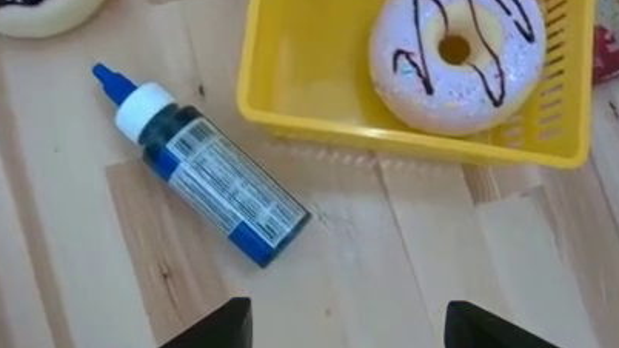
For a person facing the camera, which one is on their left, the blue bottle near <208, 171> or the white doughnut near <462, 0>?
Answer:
The white doughnut.
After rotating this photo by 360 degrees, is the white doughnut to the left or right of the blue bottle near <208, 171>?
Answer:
Right.
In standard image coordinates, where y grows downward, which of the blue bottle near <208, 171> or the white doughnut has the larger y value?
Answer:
The blue bottle.
